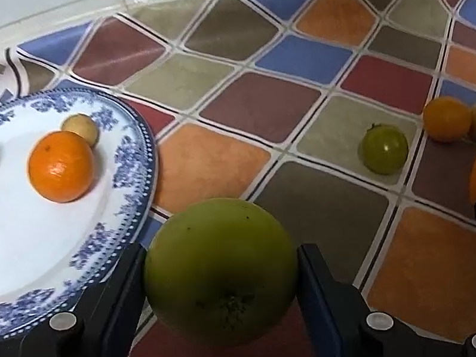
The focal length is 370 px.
Seen from the camera, is the motion right or left when the hand shifts sideways from where the big green fruit at x=223, y=263 is to where the smaller yellowish fruit at x=76, y=120 is?
1) right 2) left
2) left
Switching sharp focus from the big green fruit at x=223, y=263 to the small orange at x=60, y=160, should the focus distance move farther or nearer?
1) nearer 2) farther
2) farther
Does the big green fruit at x=223, y=263 sit sideways between the small orange at x=60, y=160 and the image's left edge?
1) yes 2) no
2) no
With depth measured from the camera, does `depth(the small orange at x=60, y=160) > depth(the big green fruit at x=223, y=263)` hold?
1) yes 2) no
1) yes
If y coordinates were measured upward from the bottom edge of the photo, which of the smaller yellowish fruit at x=76, y=120 or the big green fruit at x=223, y=263 would have the larger y?
1) the smaller yellowish fruit 2) the big green fruit
1) the smaller yellowish fruit
